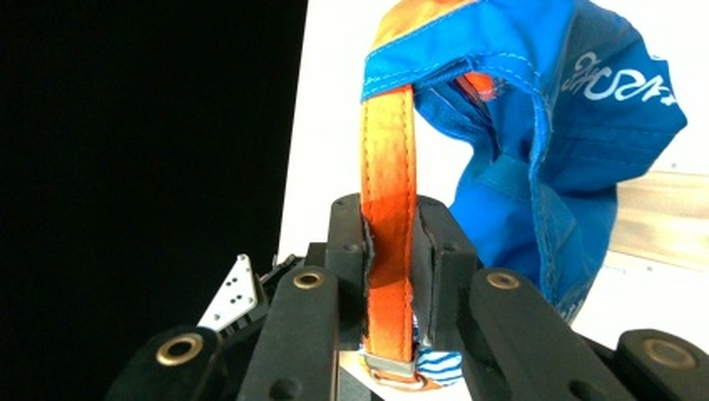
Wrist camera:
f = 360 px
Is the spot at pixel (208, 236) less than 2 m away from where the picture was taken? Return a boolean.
true
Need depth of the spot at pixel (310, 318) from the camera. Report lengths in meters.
I'd say 0.06 m.
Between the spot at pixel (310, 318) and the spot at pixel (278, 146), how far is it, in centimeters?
My estimate is 105 cm.
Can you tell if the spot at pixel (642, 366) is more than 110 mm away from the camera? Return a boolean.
false
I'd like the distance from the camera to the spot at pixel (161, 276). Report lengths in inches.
39 in or so.
